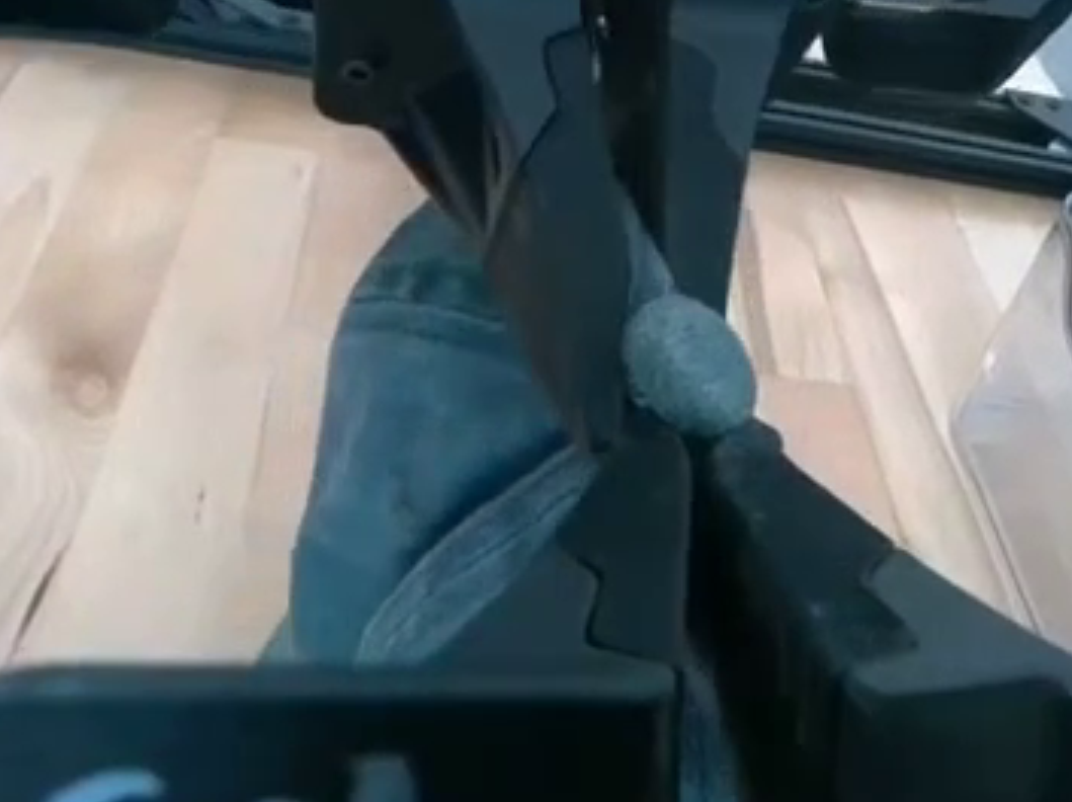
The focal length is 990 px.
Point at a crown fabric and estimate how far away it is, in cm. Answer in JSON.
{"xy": [490, 429], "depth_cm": 13.2}
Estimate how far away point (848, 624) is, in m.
0.06
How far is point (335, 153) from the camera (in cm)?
45.2
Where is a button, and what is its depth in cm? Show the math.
Position in the image: (690, 359)
Edge pixels: (624, 364), (751, 364)
Apparent size = 751 - 624 = 127 px
True size ~ 1.4 cm
Depth = focal length * true size / apparent size = 990 * 1.4 / 127 = 10.9 cm
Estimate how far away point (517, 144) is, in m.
0.12
